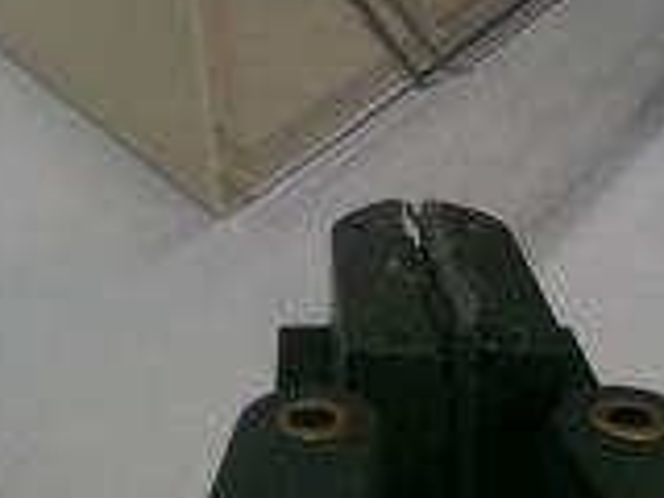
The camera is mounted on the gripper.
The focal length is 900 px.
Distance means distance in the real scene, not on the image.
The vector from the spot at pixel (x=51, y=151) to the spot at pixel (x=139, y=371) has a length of 8.0 centimeters.
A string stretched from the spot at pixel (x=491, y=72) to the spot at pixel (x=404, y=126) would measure 5.0 centimeters.
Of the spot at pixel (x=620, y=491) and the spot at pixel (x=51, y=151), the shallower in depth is the spot at pixel (x=620, y=491).
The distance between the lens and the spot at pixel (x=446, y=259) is 9.9 centimeters.
